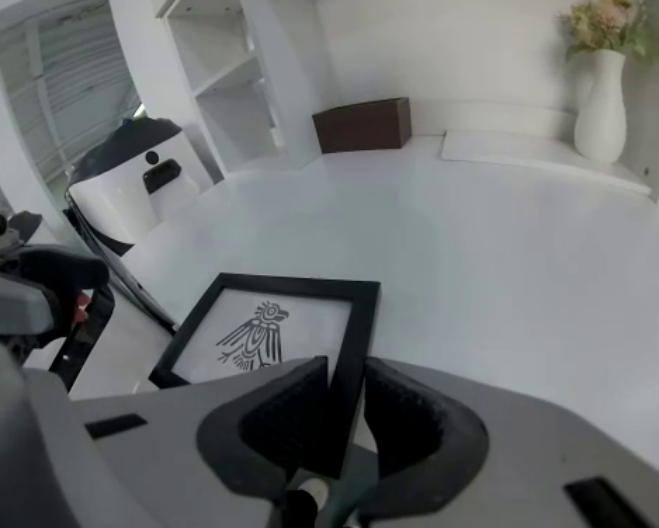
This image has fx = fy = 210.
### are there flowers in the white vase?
yes, there are

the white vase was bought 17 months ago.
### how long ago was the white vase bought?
17 months ago

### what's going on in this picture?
a robot gripper is at the edge of a black picture frame with a bird drawing, on a white surface with a dark brown box and a vase of flowers further back.

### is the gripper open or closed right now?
the gripper is open, with a gap between its two black fingers.

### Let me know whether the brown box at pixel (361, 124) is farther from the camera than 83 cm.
no

